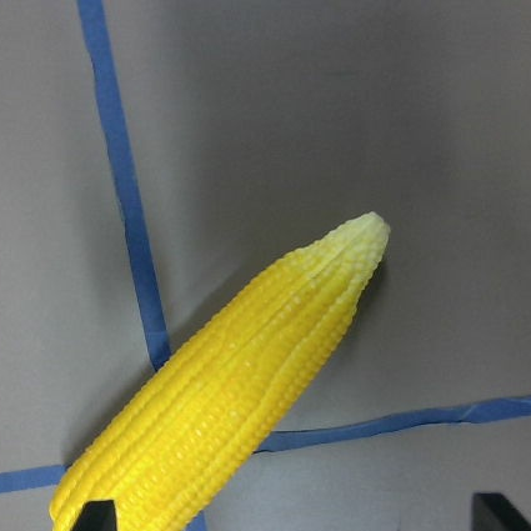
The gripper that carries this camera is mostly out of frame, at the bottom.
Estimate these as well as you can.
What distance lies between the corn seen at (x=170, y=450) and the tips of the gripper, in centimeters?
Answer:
7.3
